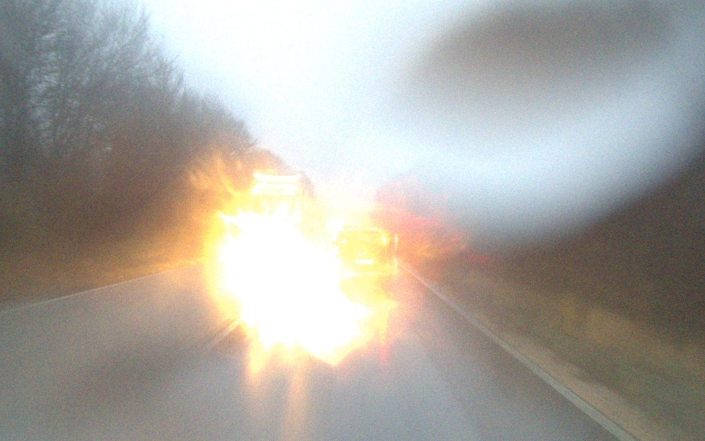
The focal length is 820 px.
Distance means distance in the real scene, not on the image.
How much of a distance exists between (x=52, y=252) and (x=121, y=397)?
20068mm

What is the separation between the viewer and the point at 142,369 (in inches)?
339

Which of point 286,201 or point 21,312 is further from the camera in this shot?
point 286,201

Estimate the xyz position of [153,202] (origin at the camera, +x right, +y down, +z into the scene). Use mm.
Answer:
(-9936, -845, 41366)

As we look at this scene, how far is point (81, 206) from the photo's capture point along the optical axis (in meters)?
30.6

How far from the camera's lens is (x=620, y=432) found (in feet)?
21.1

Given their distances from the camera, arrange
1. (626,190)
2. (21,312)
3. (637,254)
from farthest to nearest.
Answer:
(626,190) → (637,254) → (21,312)

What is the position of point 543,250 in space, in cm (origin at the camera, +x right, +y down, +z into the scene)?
(739, 111, 3181)

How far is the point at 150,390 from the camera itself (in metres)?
7.53

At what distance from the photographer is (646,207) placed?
69.7 feet

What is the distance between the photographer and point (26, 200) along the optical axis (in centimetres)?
2420

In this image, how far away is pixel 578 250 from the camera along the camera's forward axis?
26437 mm

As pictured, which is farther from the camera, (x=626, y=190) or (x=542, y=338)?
(x=626, y=190)

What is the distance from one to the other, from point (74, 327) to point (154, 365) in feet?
11.3

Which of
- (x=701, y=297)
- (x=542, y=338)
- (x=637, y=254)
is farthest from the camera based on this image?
(x=637, y=254)

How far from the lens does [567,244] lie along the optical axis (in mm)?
27397

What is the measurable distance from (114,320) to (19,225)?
42.1ft

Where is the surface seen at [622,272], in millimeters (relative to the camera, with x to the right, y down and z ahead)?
(6679, 1235, 20247)

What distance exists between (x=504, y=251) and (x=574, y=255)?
1287 centimetres

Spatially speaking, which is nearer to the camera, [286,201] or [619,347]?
[619,347]

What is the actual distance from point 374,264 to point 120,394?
16.1m

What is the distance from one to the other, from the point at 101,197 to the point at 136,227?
16.1 ft

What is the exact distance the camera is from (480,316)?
1416cm
